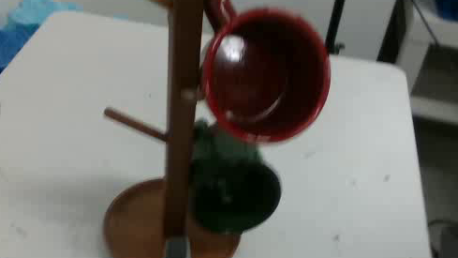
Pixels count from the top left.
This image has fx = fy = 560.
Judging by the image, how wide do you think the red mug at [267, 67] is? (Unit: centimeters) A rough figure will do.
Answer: approx. 9 cm
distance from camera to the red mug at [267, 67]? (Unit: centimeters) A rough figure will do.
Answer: approx. 46 cm
